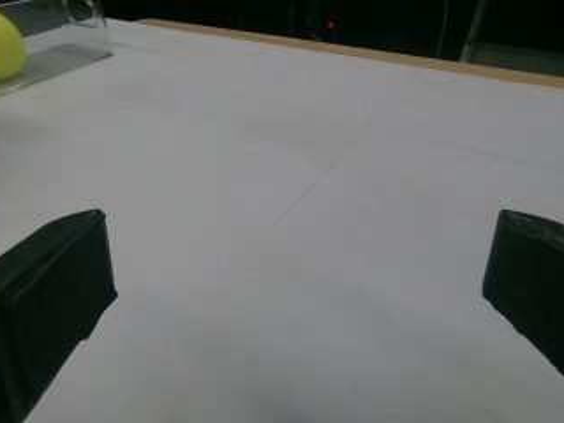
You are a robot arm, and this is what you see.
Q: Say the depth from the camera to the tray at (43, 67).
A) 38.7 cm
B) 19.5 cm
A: A) 38.7 cm
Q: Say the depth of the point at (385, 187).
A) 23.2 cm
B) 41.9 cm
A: A) 23.2 cm
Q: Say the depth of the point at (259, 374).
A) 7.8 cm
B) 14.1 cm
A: B) 14.1 cm
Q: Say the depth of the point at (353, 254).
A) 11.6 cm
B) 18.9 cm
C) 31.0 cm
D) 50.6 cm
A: B) 18.9 cm
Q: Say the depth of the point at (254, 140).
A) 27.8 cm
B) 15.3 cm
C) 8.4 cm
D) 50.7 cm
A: A) 27.8 cm
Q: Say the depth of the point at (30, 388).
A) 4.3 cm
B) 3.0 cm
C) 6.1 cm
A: C) 6.1 cm
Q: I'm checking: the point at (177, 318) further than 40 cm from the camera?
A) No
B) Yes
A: A) No
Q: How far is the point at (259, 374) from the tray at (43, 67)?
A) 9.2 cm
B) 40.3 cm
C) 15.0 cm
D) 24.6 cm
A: B) 40.3 cm
